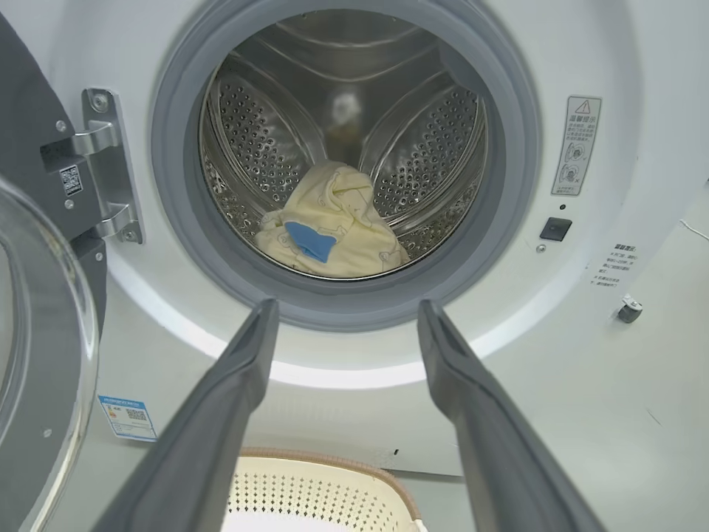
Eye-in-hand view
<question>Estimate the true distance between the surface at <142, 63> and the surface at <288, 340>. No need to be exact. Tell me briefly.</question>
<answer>The 3D distance between the surface at <142, 63> and the surface at <288, 340> comes to 0.29 meters.</answer>
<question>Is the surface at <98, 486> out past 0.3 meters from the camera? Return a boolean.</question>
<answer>True</answer>
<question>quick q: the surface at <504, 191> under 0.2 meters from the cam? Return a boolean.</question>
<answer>False</answer>
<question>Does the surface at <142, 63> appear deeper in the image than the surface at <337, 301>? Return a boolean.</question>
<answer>False</answer>
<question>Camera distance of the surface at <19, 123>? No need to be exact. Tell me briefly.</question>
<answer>The surface at <19, 123> is at a depth of 0.19 meters.</answer>
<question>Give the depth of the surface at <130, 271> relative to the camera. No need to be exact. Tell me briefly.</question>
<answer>The distance between the lens and the surface at <130, 271> is 0.34 meters.</answer>
